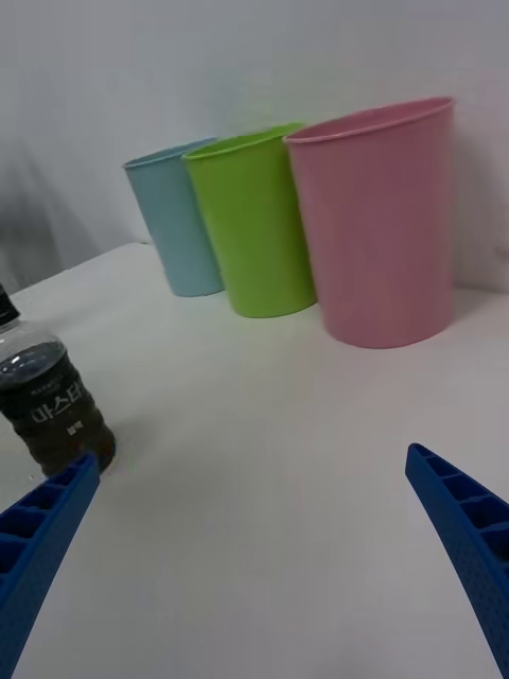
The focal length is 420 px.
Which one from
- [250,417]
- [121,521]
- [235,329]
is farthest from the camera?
[235,329]

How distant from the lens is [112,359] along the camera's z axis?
1.931 feet

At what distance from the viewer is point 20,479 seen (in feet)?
1.35

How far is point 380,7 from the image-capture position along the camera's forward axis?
1.429 feet

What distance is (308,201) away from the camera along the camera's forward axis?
406 mm

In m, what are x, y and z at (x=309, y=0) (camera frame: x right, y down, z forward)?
(0.069, -0.400, 0.481)

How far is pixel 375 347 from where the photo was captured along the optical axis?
463 millimetres

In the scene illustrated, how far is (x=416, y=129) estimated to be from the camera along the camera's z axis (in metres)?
0.35

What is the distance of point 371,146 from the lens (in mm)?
351

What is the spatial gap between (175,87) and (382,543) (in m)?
0.74

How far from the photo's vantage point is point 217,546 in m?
0.30

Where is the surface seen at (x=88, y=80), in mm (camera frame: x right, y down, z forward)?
(-336, -547, 857)

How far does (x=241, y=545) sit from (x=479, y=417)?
8.70 inches

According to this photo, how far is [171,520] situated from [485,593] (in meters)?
0.28

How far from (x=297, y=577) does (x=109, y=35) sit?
897 millimetres

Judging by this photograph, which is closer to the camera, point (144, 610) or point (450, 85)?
point (144, 610)

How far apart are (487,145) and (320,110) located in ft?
0.70

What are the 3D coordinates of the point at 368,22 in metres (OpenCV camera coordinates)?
(0.129, -0.350, 0.450)

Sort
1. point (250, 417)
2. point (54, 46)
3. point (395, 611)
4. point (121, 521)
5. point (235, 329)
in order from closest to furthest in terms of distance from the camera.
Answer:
point (395, 611) → point (121, 521) → point (250, 417) → point (235, 329) → point (54, 46)

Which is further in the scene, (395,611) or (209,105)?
(209,105)

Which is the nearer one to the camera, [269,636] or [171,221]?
[269,636]

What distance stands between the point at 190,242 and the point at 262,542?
1.579 ft

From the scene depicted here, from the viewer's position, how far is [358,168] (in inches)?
14.28
